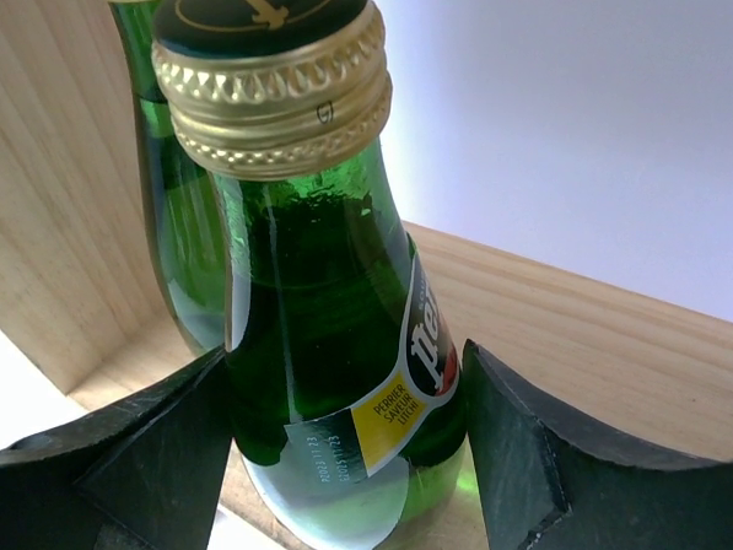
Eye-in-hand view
Depth of pixel 673,167 from the viewer (m)?

0.211

I want the one farther from the camera, pixel 642,190 or pixel 350,214.

pixel 642,190

Can you tell if pixel 75,201 is more than 0.09 m away from the camera? Return a boolean.

True

What distance is pixel 351,151 from the camera at (m)?

0.075

How far into the scene is pixel 57,289, counting from the camera (m)?

0.215

Depth estimate for pixel 531,249, please. Answer in m.

0.268

What's the distance between pixel 57,289 and pixel 642,190 (m)?

0.271

Q: distance between pixel 673,167 and pixel 531,249 (m)?

0.080

